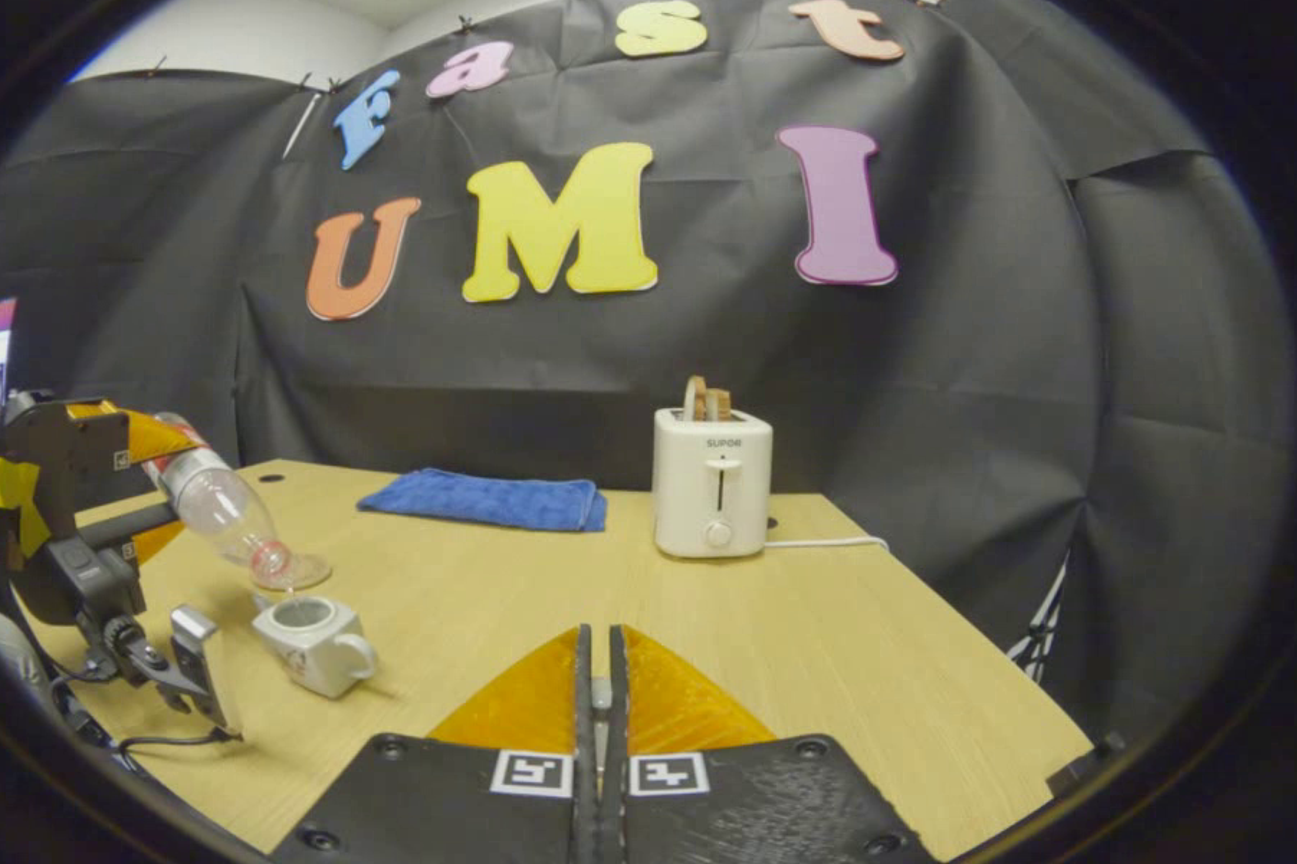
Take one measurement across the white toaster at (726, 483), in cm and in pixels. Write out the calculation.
Physical span ≈ 12.8 cm
Edge pixels: (652, 482), (769, 485)
Apparent span = √((769 − 652)² + (485 − 482)²) = 117 px
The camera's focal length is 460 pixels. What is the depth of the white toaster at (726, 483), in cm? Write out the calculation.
Depth = focal length × physical span ÷ apparent span = 460 × 12.8 ÷ 117 = 50.3 cm
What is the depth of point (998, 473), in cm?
49.6
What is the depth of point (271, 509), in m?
0.559
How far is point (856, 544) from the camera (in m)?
0.484
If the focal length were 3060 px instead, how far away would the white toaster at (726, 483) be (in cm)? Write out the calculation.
Depth = focal length × physical span ÷ apparent span = 3060 × 12.8 ÷ 117 = 334.8 cm
